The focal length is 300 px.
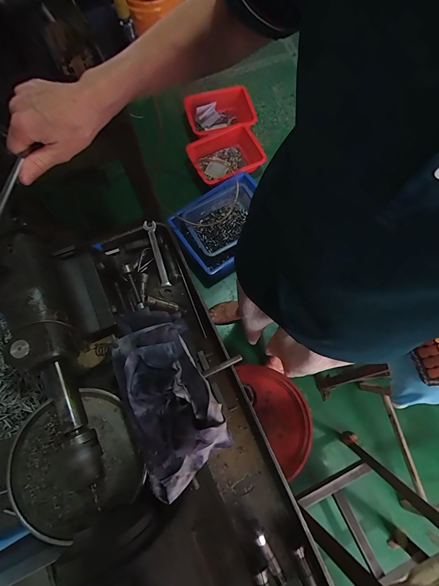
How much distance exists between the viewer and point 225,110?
1.544 metres

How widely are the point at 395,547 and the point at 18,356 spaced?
1.340 m

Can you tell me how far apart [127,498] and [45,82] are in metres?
0.444

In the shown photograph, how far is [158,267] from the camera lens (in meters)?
0.583

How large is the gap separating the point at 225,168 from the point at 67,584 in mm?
1440

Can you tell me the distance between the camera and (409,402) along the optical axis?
560 millimetres

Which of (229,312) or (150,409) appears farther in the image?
(229,312)

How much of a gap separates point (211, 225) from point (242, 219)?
13.8 centimetres

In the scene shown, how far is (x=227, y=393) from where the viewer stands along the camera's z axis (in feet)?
1.738

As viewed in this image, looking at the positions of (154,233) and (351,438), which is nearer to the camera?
(154,233)

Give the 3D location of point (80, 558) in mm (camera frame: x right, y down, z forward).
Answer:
(-108, 206, 236)

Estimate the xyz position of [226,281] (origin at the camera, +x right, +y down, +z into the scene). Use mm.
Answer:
(31, -48, 1302)

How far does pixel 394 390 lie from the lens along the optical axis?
22.77 inches

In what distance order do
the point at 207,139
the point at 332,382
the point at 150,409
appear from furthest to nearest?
the point at 207,139 → the point at 332,382 → the point at 150,409

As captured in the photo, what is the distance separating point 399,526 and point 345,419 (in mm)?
372

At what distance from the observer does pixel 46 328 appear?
1.014 feet

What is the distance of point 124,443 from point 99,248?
370 millimetres

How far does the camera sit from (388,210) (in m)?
0.208

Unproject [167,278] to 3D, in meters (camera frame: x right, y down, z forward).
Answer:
(-0.099, -0.027, 0.581)

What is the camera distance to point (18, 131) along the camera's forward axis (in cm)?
29.2

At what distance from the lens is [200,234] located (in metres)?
1.311

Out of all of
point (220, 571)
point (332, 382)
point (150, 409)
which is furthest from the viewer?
point (332, 382)

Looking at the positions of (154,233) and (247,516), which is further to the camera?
(154,233)
